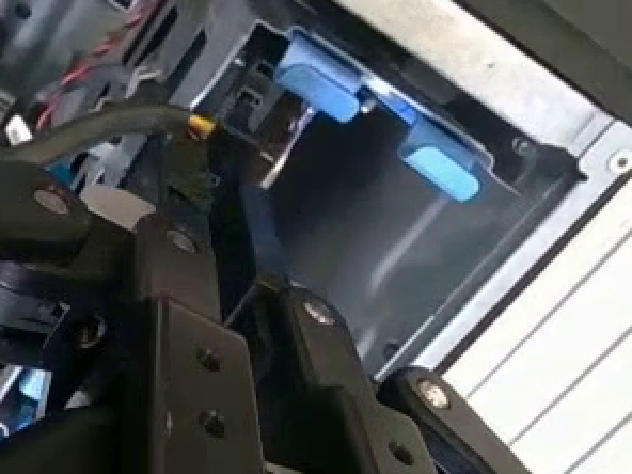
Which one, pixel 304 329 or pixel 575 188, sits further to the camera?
pixel 575 188

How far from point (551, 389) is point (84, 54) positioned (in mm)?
272

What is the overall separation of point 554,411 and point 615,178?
0.29 meters

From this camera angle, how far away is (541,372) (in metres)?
0.42

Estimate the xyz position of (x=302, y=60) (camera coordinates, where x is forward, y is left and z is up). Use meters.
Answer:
(0.158, 0.003, 0.033)

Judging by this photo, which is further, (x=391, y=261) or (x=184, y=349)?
(x=391, y=261)

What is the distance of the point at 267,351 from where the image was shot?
121mm

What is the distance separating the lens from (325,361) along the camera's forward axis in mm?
114

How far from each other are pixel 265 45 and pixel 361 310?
83mm

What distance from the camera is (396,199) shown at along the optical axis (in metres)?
0.23

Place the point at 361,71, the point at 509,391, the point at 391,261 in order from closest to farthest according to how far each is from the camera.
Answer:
the point at 361,71 < the point at 391,261 < the point at 509,391

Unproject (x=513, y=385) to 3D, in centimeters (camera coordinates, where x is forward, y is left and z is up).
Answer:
(42.0, -9.2, -7.0)

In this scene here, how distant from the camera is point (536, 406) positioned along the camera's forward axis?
16.91 inches

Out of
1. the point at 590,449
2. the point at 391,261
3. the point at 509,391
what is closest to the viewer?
the point at 391,261

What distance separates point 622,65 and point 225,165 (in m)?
0.07

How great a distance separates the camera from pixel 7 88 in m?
0.29

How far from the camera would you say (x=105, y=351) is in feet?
0.34

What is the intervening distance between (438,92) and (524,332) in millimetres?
264

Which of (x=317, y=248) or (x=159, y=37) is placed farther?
(x=317, y=248)

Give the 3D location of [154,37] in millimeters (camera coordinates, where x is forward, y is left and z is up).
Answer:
(206, 40, 50)

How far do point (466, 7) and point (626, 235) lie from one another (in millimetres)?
268

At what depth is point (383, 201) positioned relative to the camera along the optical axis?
234mm

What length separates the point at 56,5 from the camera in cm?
28.4
